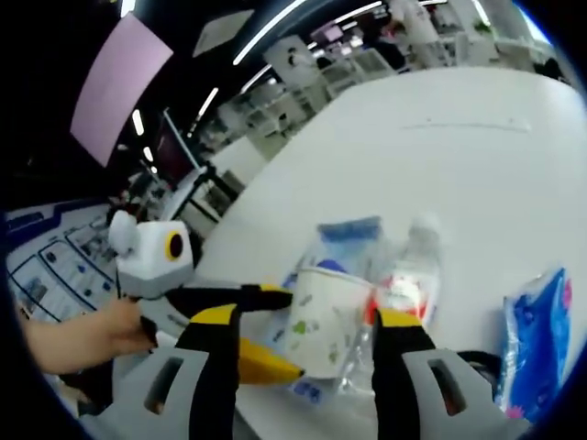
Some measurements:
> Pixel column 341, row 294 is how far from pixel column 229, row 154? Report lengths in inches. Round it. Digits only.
81
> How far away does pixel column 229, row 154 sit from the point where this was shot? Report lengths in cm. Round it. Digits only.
185
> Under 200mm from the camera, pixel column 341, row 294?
yes
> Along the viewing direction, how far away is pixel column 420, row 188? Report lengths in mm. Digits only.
227
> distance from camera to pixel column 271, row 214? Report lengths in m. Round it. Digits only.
0.40
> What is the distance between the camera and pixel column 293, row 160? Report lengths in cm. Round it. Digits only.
53
